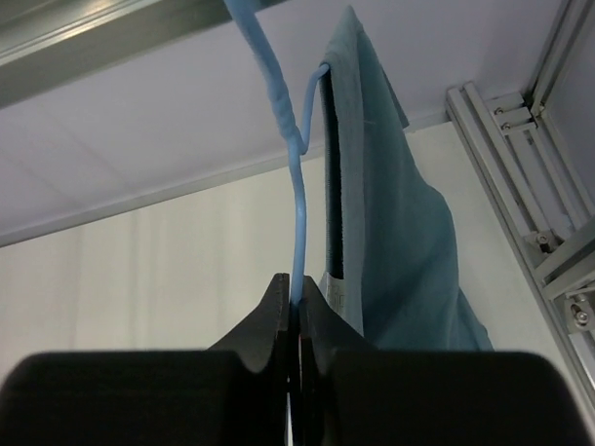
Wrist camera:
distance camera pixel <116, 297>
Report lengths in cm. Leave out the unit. 63.4
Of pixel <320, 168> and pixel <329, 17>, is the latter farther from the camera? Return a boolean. false
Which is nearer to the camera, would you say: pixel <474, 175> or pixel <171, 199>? pixel <474, 175>
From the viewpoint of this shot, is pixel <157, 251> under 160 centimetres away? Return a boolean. true
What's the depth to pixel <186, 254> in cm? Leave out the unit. 62.9
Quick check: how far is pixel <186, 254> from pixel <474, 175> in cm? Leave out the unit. 46.2
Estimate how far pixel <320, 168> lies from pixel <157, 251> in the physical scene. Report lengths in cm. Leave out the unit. 30.8
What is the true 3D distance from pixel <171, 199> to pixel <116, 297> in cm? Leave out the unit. 19.1
